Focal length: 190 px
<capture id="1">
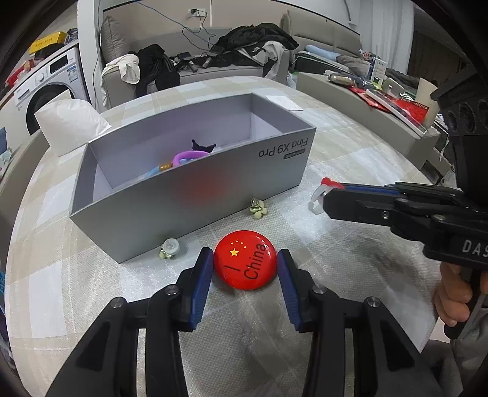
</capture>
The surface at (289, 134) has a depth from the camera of 12.1 cm.
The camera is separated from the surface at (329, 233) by 14.6 cm.
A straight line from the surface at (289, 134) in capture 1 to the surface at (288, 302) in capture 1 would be 10.6 cm long.
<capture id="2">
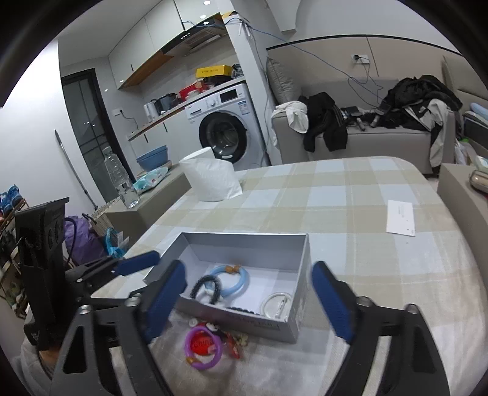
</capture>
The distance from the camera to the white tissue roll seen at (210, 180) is 46.0 cm.
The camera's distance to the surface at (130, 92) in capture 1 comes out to 80.0 cm.
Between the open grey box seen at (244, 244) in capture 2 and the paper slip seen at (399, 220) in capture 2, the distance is 24.3 cm.
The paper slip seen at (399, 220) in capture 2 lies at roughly 22.5 cm from the camera.
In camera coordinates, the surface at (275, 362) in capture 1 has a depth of 8.6 cm.
